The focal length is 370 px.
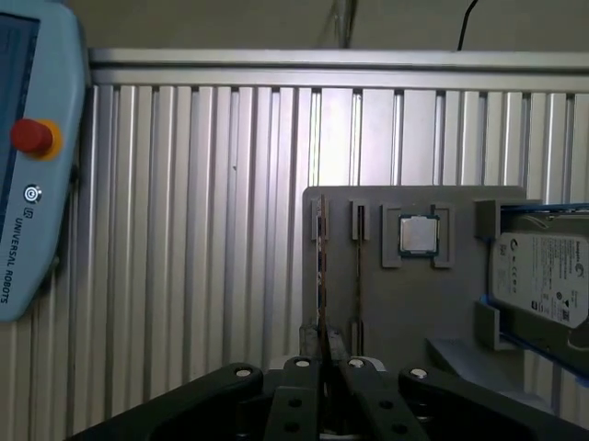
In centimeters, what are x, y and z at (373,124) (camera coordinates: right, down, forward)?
(7.4, -9.4, 34.3)

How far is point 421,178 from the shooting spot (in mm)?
340

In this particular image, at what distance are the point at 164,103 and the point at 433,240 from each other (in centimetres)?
28.6

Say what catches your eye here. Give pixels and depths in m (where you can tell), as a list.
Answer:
- teach pendant [28,156]: 0.321 m
- ram [321,262]
- tray [368,304]: 0.340 m

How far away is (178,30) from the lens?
0.397 meters

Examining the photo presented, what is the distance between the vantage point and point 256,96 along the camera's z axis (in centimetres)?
35.1

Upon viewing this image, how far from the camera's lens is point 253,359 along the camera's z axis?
35.0cm

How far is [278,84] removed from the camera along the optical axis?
348 millimetres

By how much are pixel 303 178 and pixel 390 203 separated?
8.4cm

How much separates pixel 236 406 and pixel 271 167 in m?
0.270

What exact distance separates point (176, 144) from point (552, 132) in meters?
0.357

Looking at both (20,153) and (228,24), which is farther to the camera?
(228,24)

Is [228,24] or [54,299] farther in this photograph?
[228,24]

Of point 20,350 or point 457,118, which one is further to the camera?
point 20,350

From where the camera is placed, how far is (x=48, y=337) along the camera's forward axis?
362 mm

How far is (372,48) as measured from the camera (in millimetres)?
349

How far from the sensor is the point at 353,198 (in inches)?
13.32

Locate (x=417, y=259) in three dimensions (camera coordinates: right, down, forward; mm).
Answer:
(113, 33, 336)
